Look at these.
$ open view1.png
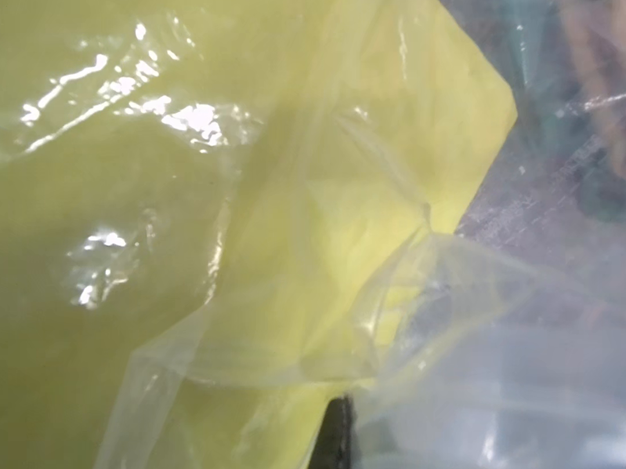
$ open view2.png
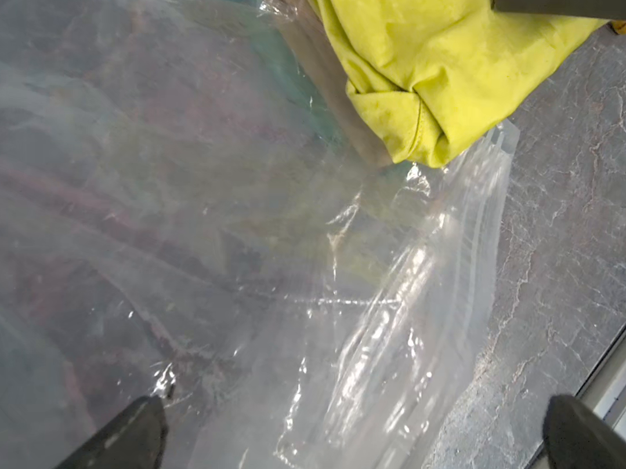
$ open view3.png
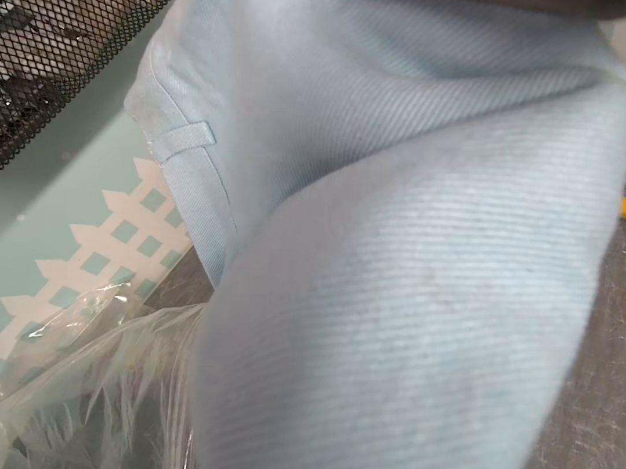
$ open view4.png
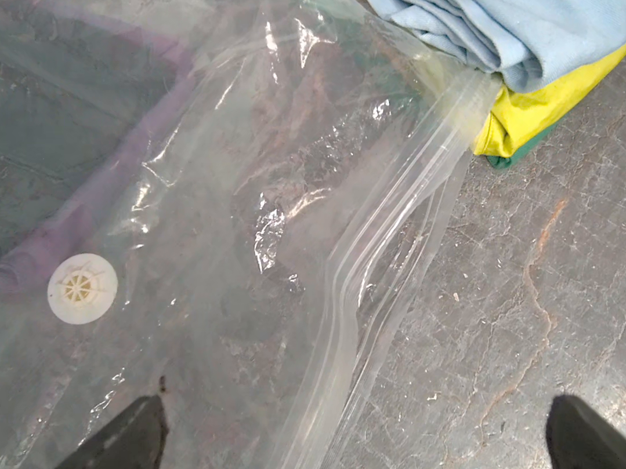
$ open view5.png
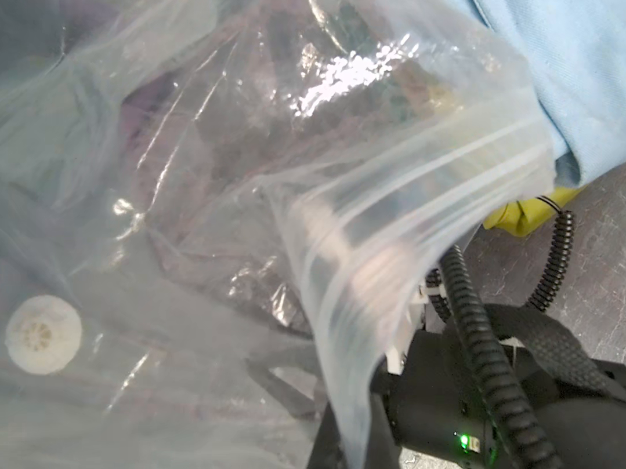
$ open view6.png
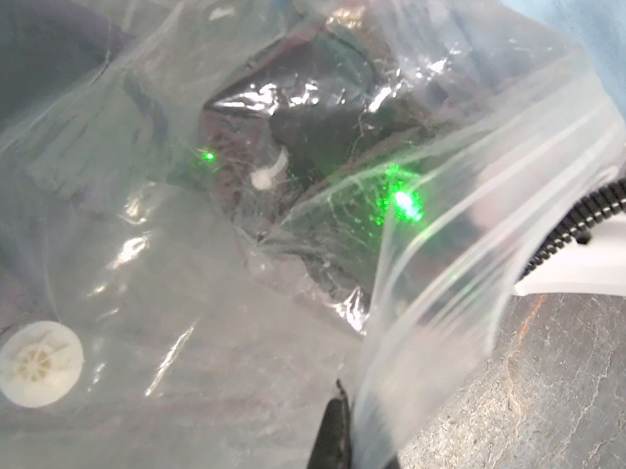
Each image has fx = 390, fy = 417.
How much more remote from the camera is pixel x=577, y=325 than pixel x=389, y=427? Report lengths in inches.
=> 10.7
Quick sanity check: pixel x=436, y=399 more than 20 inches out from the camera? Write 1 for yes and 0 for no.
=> 0
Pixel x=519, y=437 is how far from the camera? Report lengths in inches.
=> 13.1
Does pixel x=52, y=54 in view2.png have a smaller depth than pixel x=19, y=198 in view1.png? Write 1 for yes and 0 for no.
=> 0
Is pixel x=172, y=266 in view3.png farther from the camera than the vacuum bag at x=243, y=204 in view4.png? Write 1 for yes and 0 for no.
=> 1
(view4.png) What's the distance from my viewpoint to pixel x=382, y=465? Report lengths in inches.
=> 11.4
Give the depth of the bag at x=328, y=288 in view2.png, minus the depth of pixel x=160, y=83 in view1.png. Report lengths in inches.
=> 7.0
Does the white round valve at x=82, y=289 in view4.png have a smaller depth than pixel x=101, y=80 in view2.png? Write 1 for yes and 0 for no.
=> 0
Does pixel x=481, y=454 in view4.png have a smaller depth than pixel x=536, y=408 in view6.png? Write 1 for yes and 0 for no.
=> 1
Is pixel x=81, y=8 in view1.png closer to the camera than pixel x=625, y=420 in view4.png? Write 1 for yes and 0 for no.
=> 1
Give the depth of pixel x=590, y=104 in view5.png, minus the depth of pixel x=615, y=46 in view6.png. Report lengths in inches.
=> -3.5
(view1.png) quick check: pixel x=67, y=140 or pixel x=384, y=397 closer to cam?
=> pixel x=67, y=140
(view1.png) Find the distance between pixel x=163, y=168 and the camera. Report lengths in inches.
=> 3.6
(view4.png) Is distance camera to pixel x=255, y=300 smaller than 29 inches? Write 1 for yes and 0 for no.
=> 1
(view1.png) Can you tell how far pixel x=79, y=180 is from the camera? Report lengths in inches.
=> 3.3
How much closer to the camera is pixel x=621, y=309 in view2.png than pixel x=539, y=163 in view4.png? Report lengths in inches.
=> 1.9
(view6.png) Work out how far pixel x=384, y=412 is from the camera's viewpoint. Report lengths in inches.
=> 3.5
